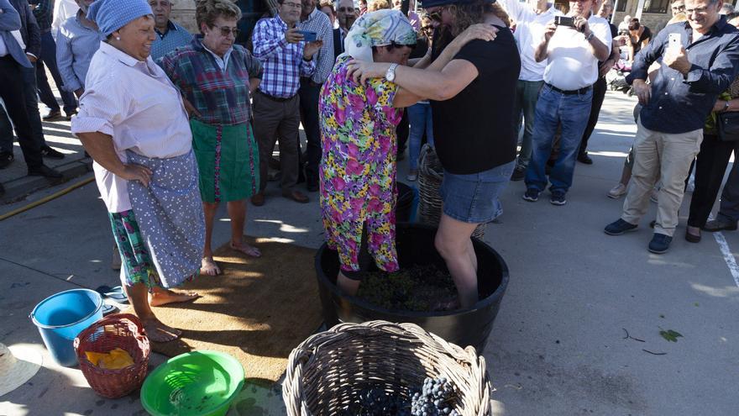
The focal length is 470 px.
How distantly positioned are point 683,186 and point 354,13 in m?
3.79

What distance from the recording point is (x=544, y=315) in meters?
3.07

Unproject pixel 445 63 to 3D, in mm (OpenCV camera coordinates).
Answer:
(341, -647, 2090)

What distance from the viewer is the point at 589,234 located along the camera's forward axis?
13.8 feet

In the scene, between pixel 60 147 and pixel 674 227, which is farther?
pixel 60 147

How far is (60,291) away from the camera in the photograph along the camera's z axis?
10.2ft

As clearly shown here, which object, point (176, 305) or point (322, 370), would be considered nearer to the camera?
point (322, 370)

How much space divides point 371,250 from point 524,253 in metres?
1.86

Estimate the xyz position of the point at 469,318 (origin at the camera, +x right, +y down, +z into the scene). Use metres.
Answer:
(0.49, 0.54, 2.27)

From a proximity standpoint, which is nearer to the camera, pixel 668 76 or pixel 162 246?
pixel 162 246

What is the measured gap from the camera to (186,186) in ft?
8.25

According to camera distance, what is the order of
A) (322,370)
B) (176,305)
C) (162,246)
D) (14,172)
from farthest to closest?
(14,172) → (176,305) → (162,246) → (322,370)

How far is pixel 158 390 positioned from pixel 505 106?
214 centimetres

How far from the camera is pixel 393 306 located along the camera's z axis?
288cm

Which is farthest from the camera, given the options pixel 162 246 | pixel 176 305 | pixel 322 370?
pixel 176 305

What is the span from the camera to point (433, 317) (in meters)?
2.23

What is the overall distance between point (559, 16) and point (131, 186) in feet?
11.9

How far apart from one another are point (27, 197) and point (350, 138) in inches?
157

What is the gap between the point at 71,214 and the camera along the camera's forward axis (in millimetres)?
4176

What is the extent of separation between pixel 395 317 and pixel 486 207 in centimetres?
73

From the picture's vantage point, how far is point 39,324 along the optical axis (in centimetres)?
239

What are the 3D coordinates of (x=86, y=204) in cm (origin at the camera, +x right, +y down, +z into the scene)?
(-267, -3, 439)

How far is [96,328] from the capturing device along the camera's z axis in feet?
7.74
